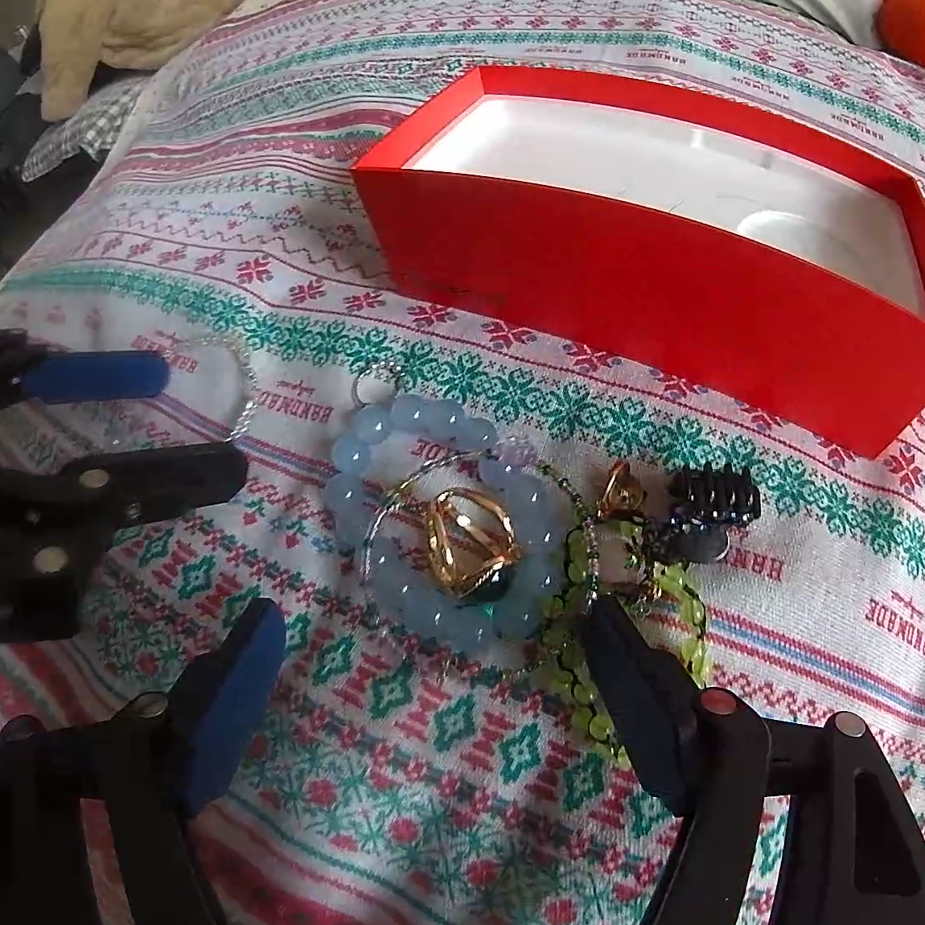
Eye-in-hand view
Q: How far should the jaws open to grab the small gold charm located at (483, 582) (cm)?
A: Just about 2.2 centimetres.
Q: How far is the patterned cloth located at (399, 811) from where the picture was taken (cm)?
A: 9.8 centimetres from the camera.
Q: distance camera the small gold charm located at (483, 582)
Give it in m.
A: It's roughly 0.115 metres from the lens.
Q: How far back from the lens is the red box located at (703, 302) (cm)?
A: It's 10.5 centimetres away.
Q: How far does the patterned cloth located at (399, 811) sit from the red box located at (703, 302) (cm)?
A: ~14.4 centimetres
